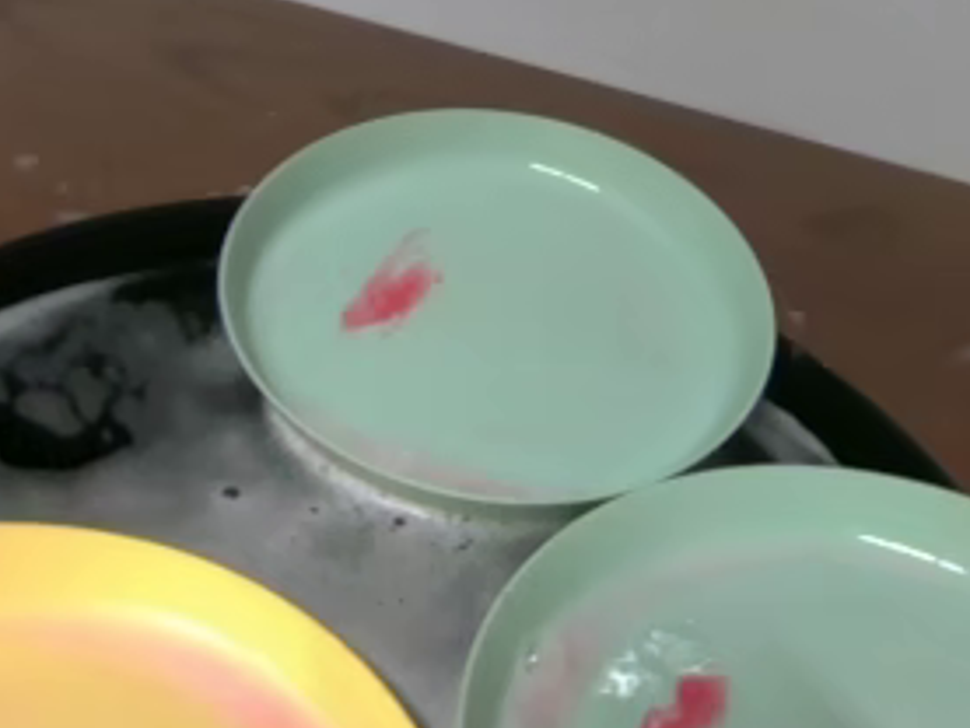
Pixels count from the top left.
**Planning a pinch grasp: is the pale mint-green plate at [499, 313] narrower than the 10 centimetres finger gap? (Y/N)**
N

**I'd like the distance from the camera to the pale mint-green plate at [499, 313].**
approx. 40.7 centimetres

